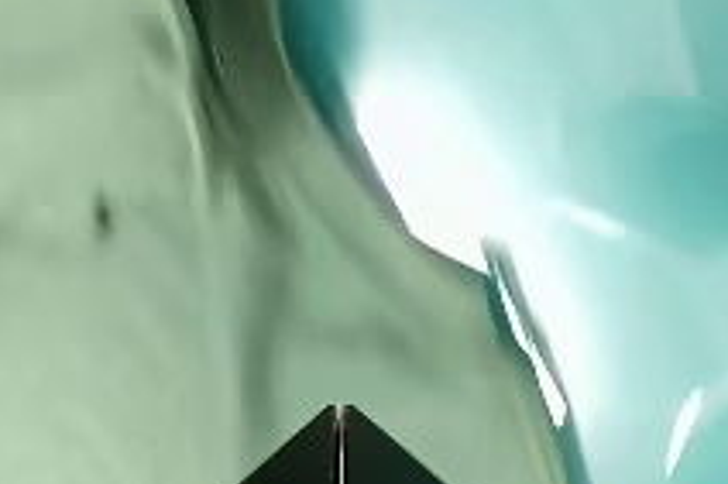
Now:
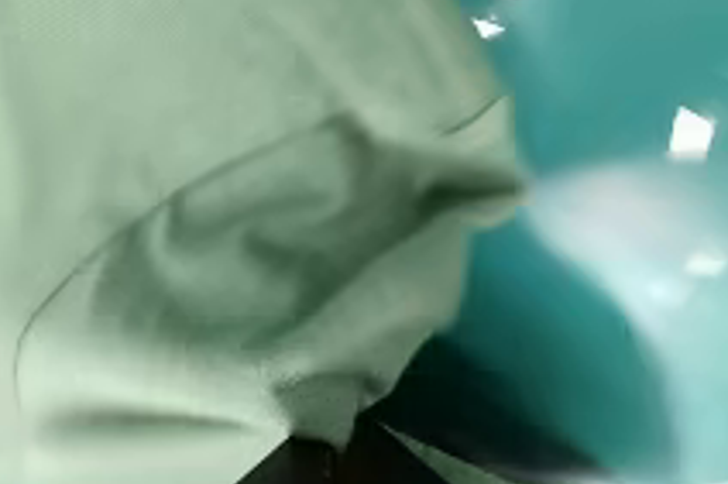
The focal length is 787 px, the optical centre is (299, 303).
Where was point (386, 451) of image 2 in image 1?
on the gripper
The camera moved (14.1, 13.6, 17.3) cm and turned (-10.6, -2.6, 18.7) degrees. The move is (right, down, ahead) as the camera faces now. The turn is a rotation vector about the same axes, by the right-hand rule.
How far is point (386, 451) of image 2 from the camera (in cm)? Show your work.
Match in image 1: it moves with the camera, so can't triangulate
Estimated depth ≈ 13.9 cm
